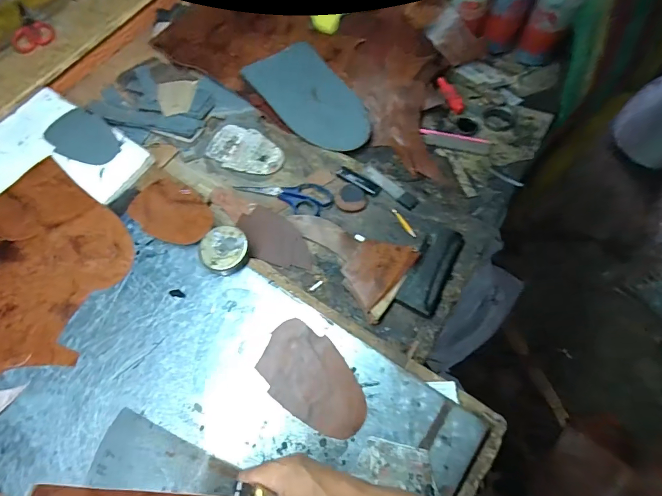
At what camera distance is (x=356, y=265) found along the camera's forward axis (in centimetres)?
59.9

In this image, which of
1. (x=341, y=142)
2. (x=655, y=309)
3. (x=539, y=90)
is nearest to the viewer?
(x=341, y=142)

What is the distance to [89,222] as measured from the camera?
0.61 m

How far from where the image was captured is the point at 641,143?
1.66m

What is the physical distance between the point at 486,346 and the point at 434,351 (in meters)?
0.20

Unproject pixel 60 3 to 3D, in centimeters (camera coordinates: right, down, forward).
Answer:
(-61.0, -55.2, 80.6)

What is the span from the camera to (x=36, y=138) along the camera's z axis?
67.9cm

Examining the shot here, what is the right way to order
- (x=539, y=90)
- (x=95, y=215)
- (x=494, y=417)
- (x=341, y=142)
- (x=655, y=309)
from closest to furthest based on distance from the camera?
(x=494, y=417), (x=95, y=215), (x=341, y=142), (x=539, y=90), (x=655, y=309)

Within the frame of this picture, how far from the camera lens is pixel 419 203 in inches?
26.41

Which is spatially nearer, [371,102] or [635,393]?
[371,102]

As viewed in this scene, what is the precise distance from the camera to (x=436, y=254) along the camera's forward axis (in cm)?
61.3

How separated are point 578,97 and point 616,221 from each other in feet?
3.54

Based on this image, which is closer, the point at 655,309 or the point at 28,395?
the point at 28,395

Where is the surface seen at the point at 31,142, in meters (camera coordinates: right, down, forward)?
(-0.568, -0.200, 0.672)

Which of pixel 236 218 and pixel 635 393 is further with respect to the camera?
pixel 635 393

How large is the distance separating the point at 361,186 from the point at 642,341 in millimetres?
1290

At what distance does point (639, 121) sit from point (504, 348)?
1091 millimetres

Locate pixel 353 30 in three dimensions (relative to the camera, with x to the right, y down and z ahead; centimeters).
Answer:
(4.4, -46.1, 82.9)

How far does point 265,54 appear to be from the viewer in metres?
0.83

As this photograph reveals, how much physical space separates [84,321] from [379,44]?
76.4 cm

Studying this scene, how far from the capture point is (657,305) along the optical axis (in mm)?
1355

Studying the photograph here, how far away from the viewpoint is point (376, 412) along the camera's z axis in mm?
491

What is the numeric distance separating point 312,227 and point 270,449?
1.092ft
